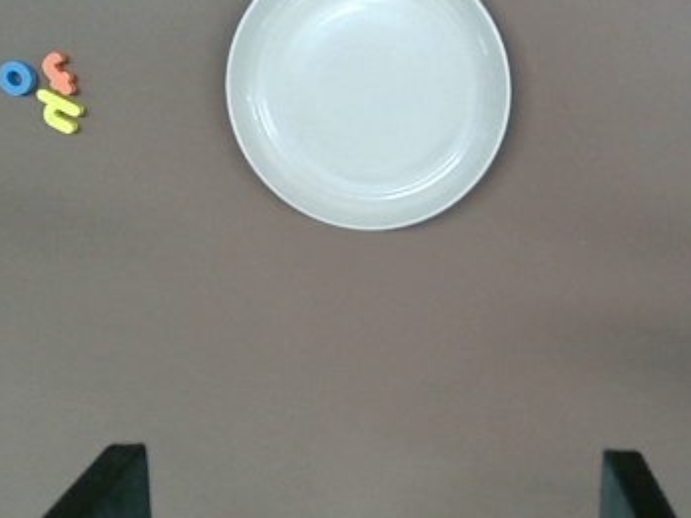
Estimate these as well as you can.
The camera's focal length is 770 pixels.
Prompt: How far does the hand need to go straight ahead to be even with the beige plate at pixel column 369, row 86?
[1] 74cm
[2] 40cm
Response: [2]

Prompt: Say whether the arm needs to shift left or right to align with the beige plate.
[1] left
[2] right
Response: [1]

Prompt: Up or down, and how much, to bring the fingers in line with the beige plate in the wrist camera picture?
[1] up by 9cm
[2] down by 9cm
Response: [1]

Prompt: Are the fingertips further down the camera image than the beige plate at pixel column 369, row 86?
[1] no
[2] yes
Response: [2]

